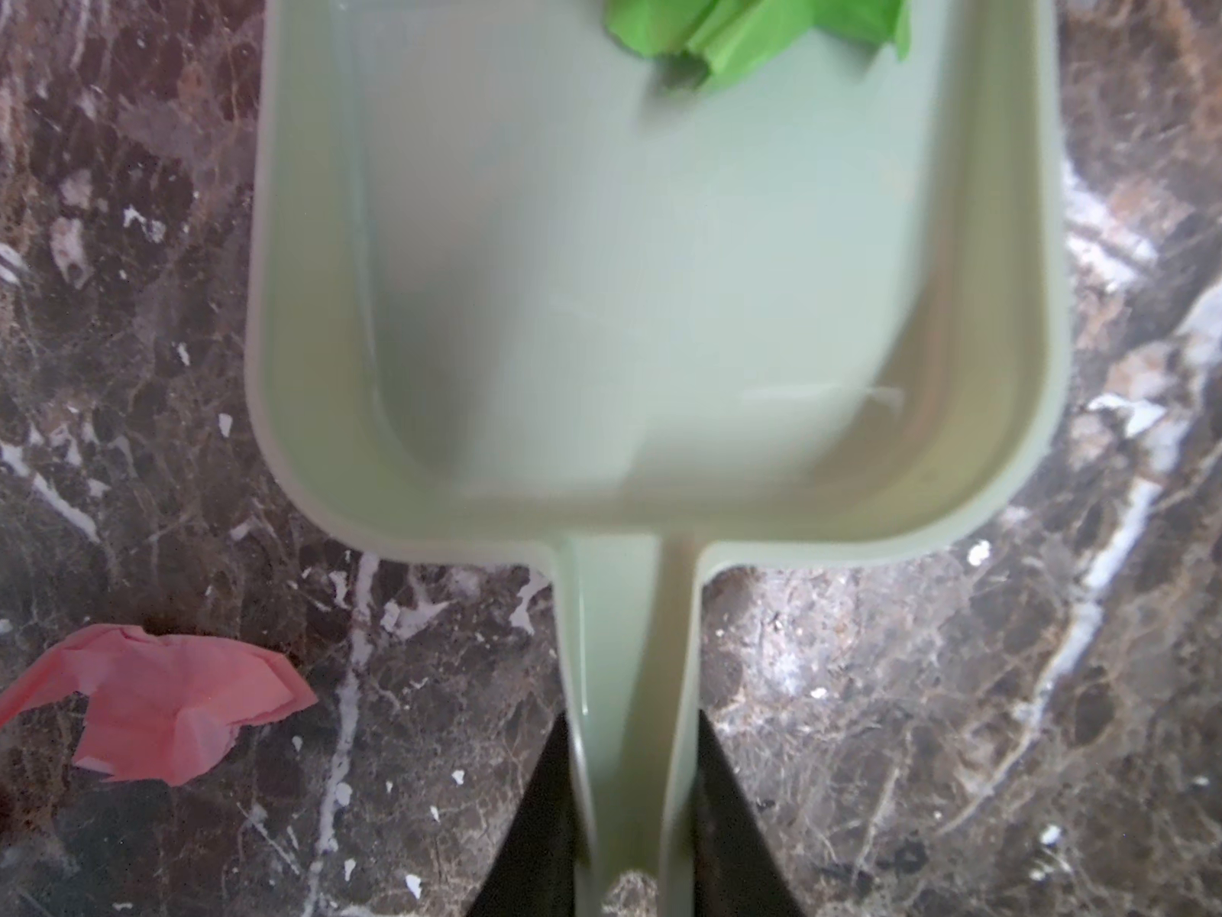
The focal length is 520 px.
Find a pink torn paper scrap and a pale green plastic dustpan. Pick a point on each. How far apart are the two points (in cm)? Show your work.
Pink torn paper scrap: pixel (175, 692), depth ~ 15.5 cm
Pale green plastic dustpan: pixel (648, 335), depth ~ 9.9 cm
Offset in the image plane ~ 16.7 cm
Depth offset = 15.5 - 9.9 = 5.6 cm
Distance = sqrt(offset in the image plane**2 + depth offset**2) = sqrt(16.7**2 + 5.6**2) = 17.6 cm
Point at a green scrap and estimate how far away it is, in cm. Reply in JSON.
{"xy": [730, 36], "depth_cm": 9.3}
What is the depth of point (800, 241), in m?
0.096
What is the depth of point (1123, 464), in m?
0.107
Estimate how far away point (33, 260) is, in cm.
14.2
